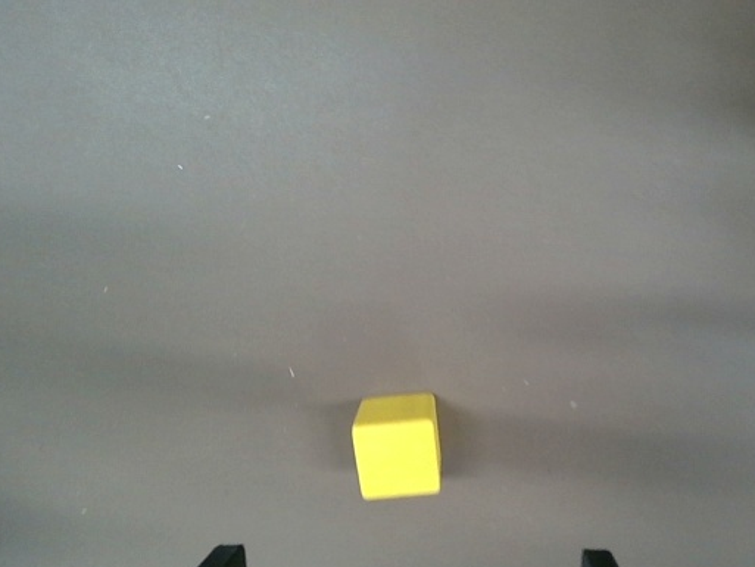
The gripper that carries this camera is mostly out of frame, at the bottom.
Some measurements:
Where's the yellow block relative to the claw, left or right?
Left
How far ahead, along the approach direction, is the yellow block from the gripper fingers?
182 mm
